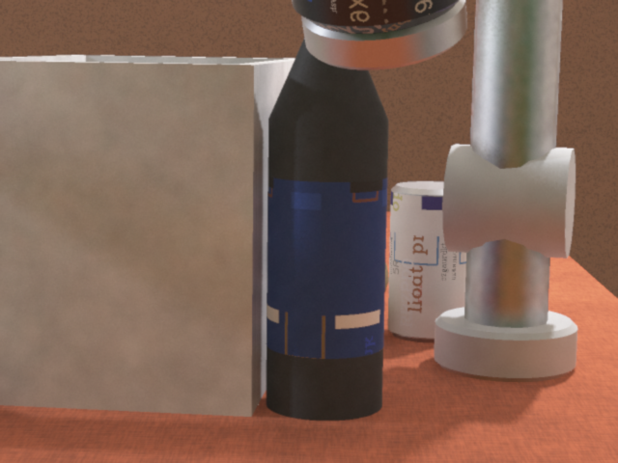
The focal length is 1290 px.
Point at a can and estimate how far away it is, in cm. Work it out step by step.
Location: (421, 262)
Edge pixels: (425, 341), (429, 181)
Size in the image = sqrt((429 - 425)^2 + (341 - 181)^2) = 160 px
True size ≈ 12.7 cm
Distance = focal length * true size / size in the image = 1290 * 12.7 / 160 = 102.4 cm
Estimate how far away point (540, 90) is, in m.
0.898
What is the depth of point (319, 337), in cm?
79.7
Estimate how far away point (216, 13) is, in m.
3.311
